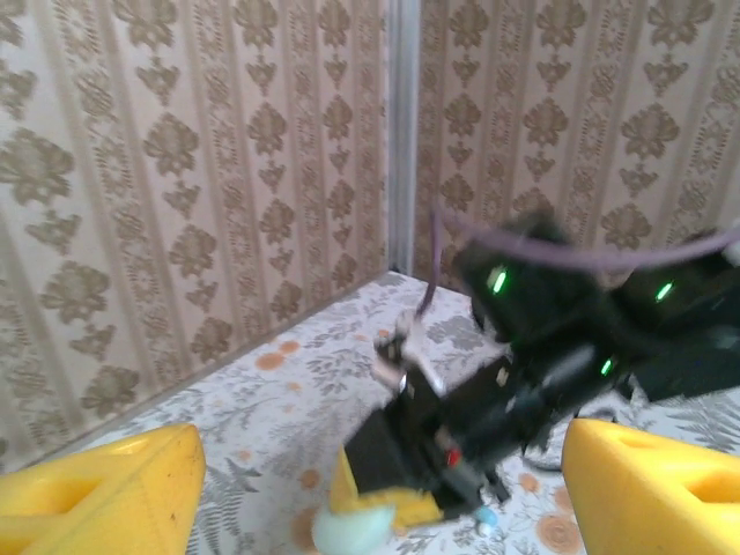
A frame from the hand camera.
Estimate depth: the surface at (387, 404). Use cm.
I'd say 30.0 cm.
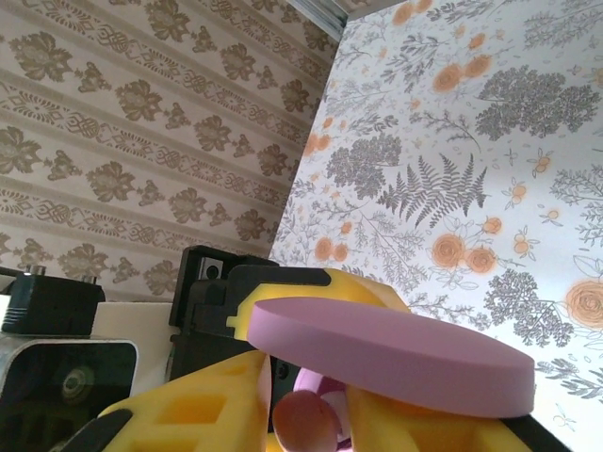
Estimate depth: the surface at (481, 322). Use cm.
I'd say 38.1 cm.
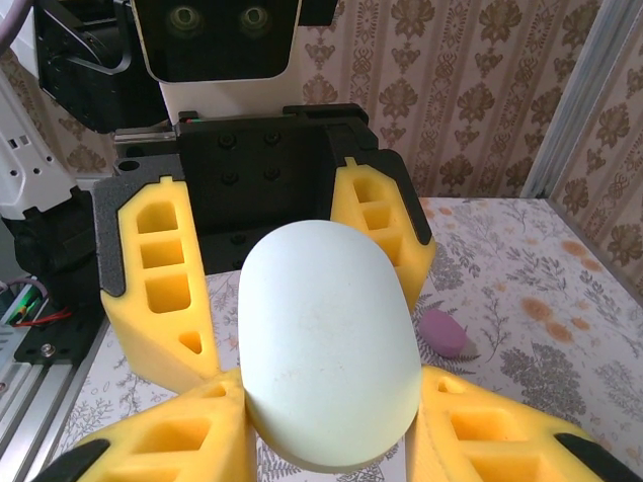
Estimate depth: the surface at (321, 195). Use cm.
I'd say 16.5 cm.
